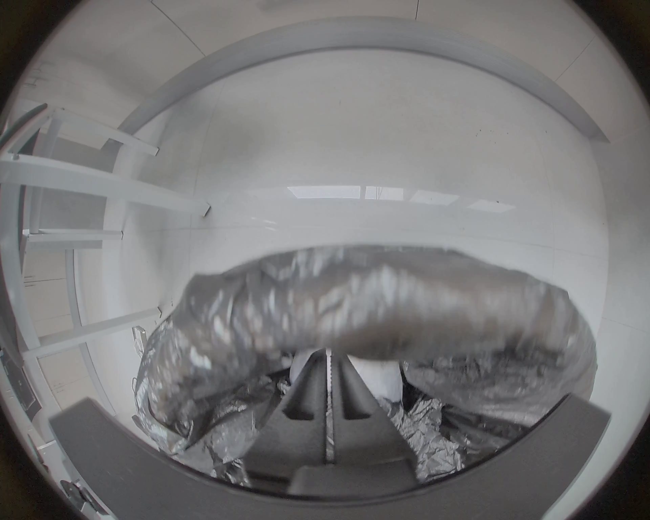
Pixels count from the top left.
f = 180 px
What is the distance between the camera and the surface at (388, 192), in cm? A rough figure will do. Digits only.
26
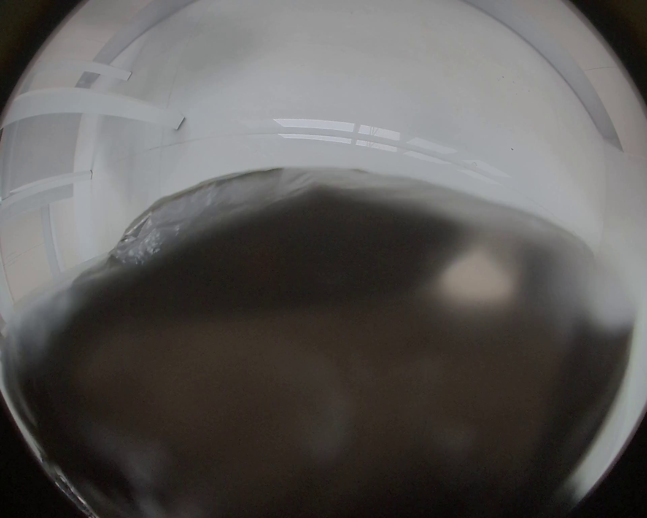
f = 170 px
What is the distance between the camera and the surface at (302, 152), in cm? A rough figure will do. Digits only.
26
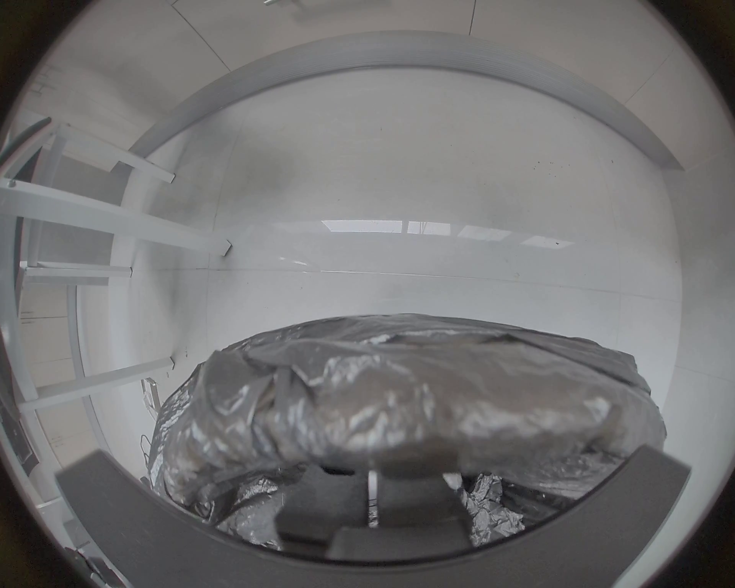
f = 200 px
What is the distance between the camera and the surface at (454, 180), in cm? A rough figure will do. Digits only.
26
